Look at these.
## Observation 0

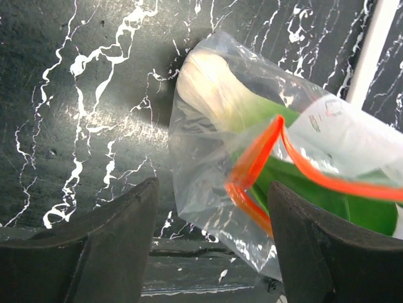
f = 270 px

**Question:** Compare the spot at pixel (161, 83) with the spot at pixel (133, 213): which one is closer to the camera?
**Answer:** the spot at pixel (133, 213)

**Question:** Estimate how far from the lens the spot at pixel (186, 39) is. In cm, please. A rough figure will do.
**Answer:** 29 cm

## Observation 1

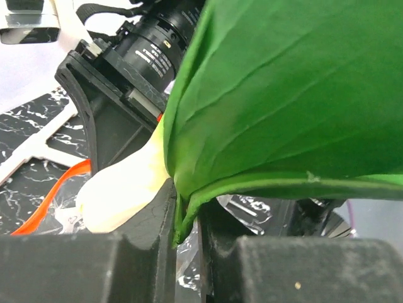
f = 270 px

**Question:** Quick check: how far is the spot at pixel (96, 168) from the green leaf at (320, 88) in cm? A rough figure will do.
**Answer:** 20 cm

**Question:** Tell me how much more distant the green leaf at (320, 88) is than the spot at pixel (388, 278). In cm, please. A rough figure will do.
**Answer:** 3 cm

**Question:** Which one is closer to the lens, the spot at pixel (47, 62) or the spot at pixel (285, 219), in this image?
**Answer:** the spot at pixel (285, 219)

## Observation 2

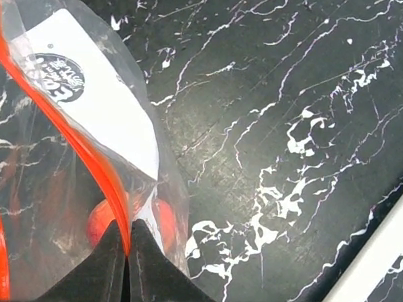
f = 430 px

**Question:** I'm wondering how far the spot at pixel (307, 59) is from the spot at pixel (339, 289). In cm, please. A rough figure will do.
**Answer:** 20 cm

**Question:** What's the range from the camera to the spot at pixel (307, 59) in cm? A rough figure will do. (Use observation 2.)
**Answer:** 40 cm

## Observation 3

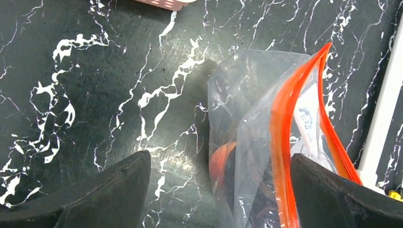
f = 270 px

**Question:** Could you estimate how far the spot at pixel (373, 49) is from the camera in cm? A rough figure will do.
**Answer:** 40 cm

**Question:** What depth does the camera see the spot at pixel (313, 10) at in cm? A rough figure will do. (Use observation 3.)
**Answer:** 38 cm

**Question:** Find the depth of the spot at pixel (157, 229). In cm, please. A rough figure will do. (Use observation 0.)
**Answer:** 37 cm

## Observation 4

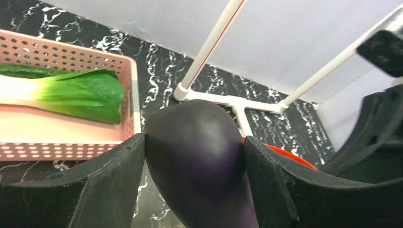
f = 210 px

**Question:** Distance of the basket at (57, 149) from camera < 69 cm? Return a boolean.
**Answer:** true

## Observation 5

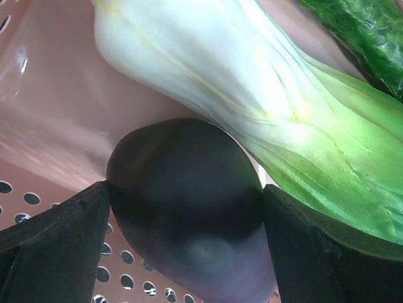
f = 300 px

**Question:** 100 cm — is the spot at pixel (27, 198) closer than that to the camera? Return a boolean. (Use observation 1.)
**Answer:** true

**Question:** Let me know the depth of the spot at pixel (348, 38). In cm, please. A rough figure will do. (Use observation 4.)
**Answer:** 69 cm

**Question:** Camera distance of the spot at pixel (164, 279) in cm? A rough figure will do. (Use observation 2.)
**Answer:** 9 cm

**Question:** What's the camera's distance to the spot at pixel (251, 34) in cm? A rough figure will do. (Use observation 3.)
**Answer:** 36 cm

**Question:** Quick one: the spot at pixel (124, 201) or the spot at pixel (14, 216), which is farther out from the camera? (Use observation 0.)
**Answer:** the spot at pixel (14, 216)

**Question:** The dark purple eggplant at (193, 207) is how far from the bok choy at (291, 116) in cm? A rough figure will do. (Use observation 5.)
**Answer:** 6 cm

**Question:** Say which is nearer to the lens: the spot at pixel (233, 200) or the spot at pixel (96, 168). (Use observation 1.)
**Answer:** the spot at pixel (96, 168)

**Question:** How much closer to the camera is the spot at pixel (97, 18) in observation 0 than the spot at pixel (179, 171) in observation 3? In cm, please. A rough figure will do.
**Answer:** 12 cm

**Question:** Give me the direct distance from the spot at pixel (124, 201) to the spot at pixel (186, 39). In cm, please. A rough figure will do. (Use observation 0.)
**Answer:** 23 cm

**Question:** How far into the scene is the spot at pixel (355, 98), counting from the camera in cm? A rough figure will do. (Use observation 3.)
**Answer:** 41 cm

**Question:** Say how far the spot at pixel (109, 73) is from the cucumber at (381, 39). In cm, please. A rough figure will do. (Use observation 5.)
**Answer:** 13 cm

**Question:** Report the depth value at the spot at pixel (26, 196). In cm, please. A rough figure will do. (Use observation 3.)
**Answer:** 34 cm

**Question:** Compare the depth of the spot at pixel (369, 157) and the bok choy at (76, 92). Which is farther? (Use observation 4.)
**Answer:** the bok choy at (76, 92)

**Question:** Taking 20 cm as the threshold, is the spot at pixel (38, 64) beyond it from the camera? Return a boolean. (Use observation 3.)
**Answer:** true

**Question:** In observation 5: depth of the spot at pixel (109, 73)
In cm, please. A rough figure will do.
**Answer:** 15 cm

